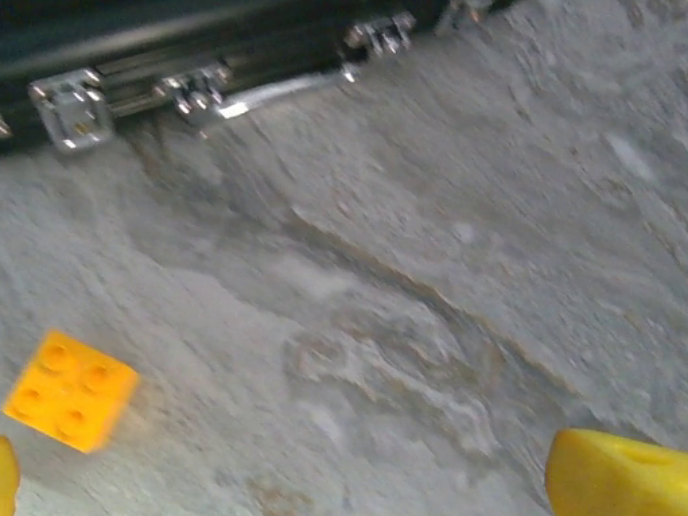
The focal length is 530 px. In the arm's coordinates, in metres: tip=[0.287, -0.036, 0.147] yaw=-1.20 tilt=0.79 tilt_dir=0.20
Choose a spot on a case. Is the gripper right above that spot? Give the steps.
Case: pixel (24, 42)
Spot straight below the gripper: (226, 454)
Offset right in the image ≈ -0.079 m
Offset up in the image ≈ 0.137 m
Image right, in the arm's axes = (cos(yaw), sin(yaw)) = (cos(-1.20), sin(-1.20)) = (0.362, -0.932)
Image up, in the arm's axes = (-sin(yaw), cos(yaw)) = (0.932, 0.362)
Move = offset right × image right + offset up × image up = -0.079 × (0.362, -0.932) + 0.137 × (0.932, 0.362) = (0.099, 0.123) m
Target = tip + move = (0.287, -0.036) + (0.099, 0.123) = (0.386, 0.087) m
Distance to move = √(0.099² + 0.123²) = 0.158 m
Lined up (within 0.02 m)? 0.158 ≥ 0.02, so no
